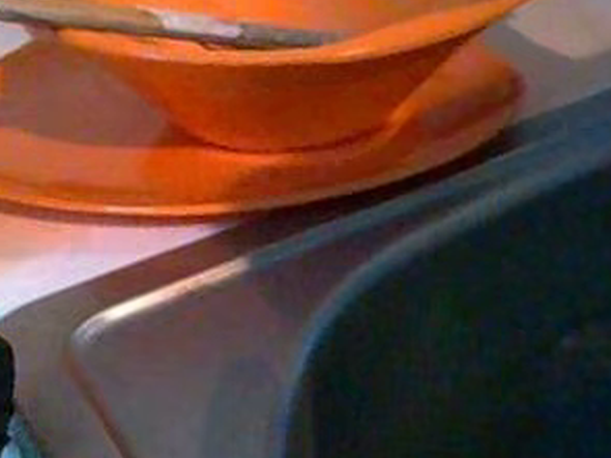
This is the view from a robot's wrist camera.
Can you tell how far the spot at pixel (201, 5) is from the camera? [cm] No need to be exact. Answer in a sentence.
The spot at pixel (201, 5) appears at a camera distance of 37 cm.
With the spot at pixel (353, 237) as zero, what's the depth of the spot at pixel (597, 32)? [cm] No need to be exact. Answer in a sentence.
Measured from the camera, the spot at pixel (597, 32) sits behind the spot at pixel (353, 237) by 13 cm.
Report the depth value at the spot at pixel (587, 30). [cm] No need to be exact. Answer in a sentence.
Looking through the camera, the spot at pixel (587, 30) is about 41 cm away.
